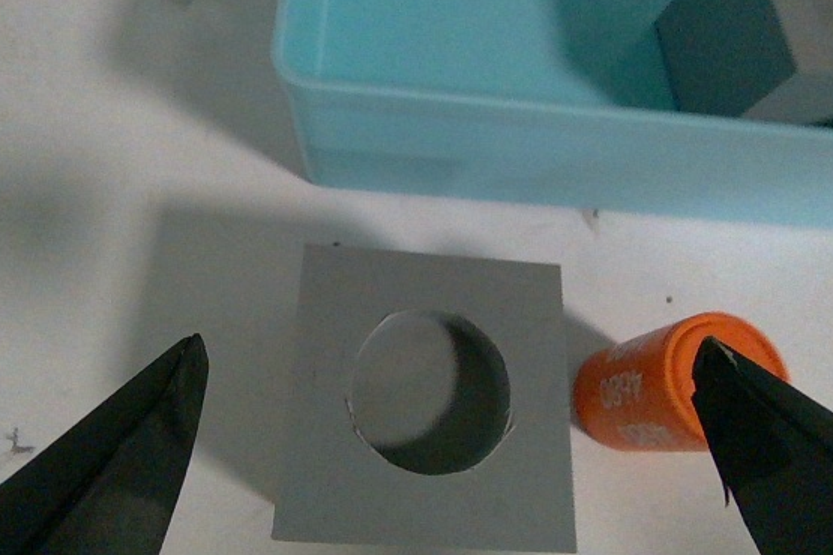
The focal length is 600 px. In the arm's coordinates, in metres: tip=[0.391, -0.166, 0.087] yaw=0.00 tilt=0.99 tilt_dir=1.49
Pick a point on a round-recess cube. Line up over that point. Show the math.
Round-recess cube: pixel (339, 447)
Spot straight below the gripper: (367, 422)
Error right in the picture ≈ -0.009 m
Error up in the picture ≈ -0.008 m
Picture right, in the arm's axes = (cos(yaw), sin(yaw)) = (cos(0.00), sin(0.00)) = (1.000, 0.000)
Picture up, in the arm's axes = (-sin(yaw), cos(yaw)) = (0.000, 1.000)
Move = error right × picture right + error up × picture up = -0.009 × (1.000, 0.000) + (-0.008) × (0.000, 1.000) = (-0.009, -0.008) m
Goal = tip + move = (0.391, -0.166) + (-0.009, -0.008) = (0.382, -0.174) m
Length of the move = √((-0.009)² + (-0.008)²) = 0.012 m
Lined up to begin with (within 0.02 m)? 0.012 < 0.02, so yes
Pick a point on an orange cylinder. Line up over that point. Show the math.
Orange cylinder: pixel (649, 392)
Spot straight below the gripper: (367, 422)
Error right in the picture ≈ 0.097 m
Error up in the picture ≈ 0.012 m
Picture right, in the arm's axes = (cos(yaw), sin(yaw)) = (cos(0.00), sin(0.00)) = (1.000, 0.000)
Picture up, in the arm's axes = (-sin(yaw), cos(yaw)) = (0.000, 1.000)
Move = error right × picture right + error up × picture up = 0.097 × (1.000, 0.000) + 0.012 × (0.000, 1.000) = (0.097, 0.012) m
Goal = tip + move = (0.391, -0.166) + (0.097, 0.012) = (0.488, -0.154) m
Length of the move = √(0.097² + 0.012²) = 0.098 m
Lined up to begin with (within 0.02 m)? 0.098 ≥ 0.02, so no
